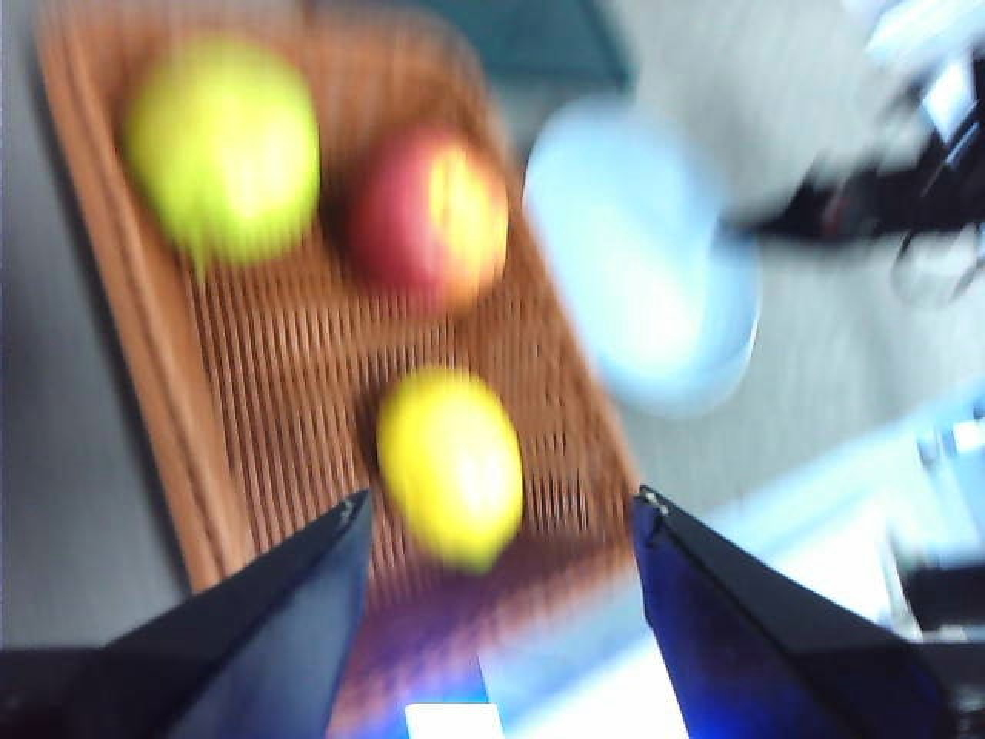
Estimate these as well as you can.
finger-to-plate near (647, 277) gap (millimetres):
377
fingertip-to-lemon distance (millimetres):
154
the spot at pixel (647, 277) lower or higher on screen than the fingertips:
higher
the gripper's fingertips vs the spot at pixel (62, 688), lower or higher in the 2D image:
higher
